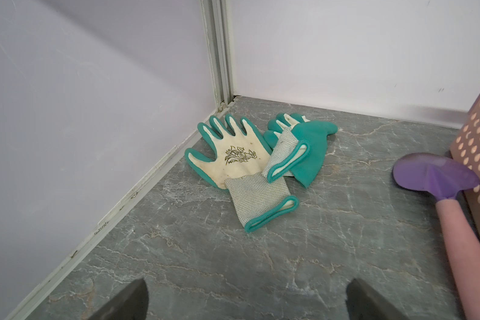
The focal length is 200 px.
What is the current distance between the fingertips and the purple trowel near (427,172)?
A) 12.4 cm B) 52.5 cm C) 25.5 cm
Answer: C)
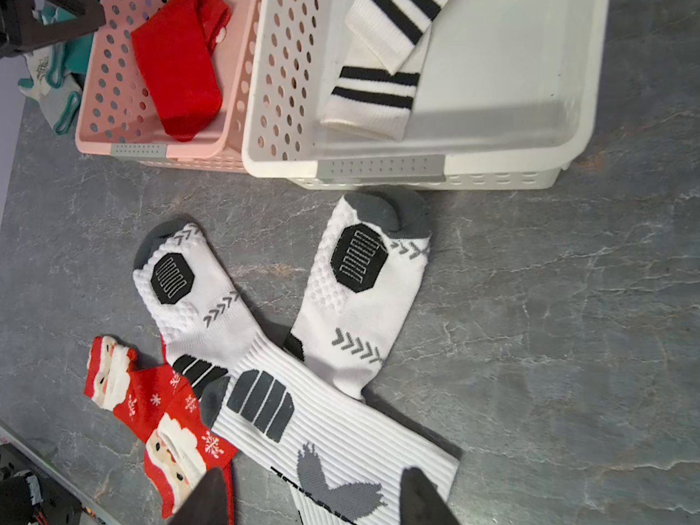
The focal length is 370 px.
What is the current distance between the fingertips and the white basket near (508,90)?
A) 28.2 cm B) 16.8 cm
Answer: A)
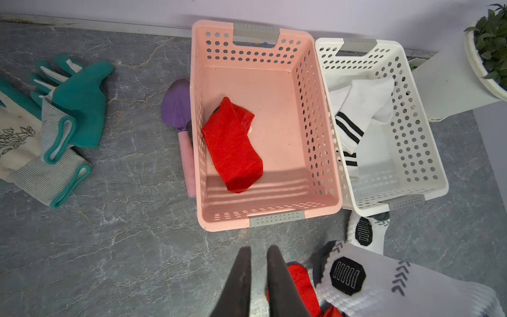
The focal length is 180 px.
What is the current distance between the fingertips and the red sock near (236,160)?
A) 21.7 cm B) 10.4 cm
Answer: A)
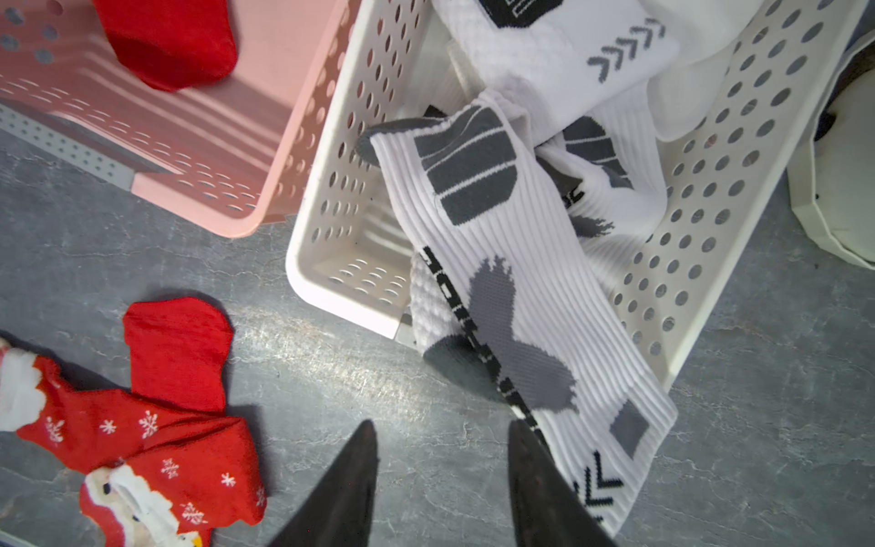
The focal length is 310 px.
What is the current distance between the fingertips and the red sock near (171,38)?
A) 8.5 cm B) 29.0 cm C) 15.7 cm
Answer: B)
